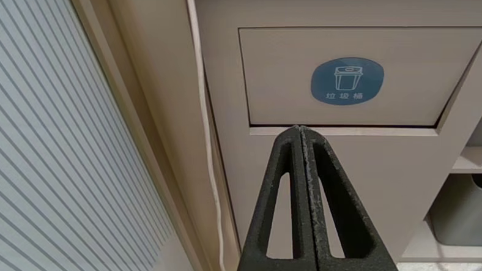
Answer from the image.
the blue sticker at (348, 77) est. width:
0.100 m
